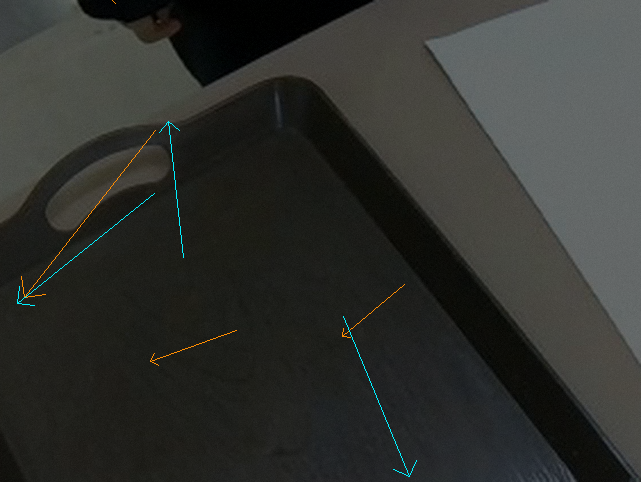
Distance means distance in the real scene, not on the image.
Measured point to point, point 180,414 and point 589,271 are 255 mm apart.
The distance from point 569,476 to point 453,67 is 285 mm.
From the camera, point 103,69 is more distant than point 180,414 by 1218 mm.
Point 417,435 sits 433 mm from the camera.
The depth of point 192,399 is 446 mm.
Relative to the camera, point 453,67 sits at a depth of 554 mm.
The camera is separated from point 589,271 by 479 mm.
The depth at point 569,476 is 418 mm.
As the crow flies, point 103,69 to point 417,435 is 1406 mm.
